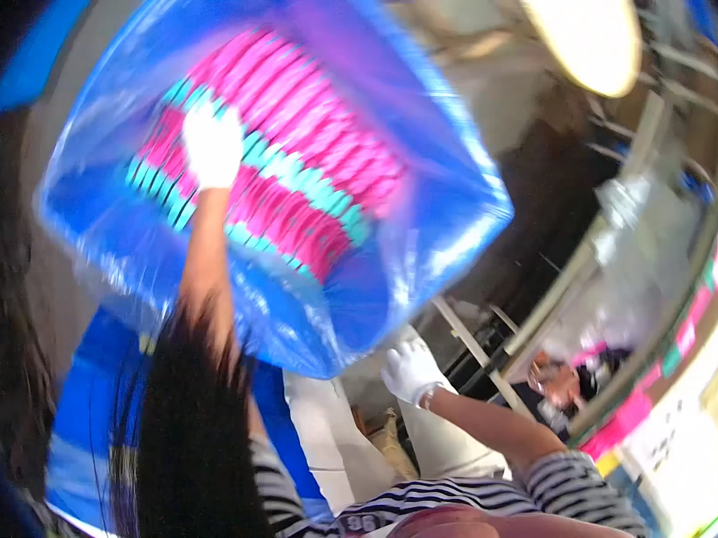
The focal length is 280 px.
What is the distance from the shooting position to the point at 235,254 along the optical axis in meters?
0.607

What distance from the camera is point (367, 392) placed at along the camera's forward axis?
1351 millimetres

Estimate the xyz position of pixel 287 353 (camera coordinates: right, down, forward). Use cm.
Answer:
(-14.7, 16.9, 53.0)

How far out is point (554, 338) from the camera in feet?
1.668

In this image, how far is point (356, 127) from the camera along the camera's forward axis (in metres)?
0.569

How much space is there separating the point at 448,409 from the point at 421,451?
6.35 inches

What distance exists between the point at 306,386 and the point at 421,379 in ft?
0.752

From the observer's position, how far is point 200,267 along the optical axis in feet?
0.902

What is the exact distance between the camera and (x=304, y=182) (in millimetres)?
600

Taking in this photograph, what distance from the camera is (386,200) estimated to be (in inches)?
25.25

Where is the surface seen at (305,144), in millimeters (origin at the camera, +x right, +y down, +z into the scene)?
(-117, -266, 547)

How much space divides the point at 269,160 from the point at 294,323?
352 millimetres

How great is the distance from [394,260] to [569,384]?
551 mm

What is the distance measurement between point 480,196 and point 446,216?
0.259ft

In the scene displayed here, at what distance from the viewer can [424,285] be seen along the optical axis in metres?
0.508

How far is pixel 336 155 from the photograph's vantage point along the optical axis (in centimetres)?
58.2

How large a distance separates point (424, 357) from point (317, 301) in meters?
0.253

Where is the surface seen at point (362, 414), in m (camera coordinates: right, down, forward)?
(0.008, 0.787, 1.363)
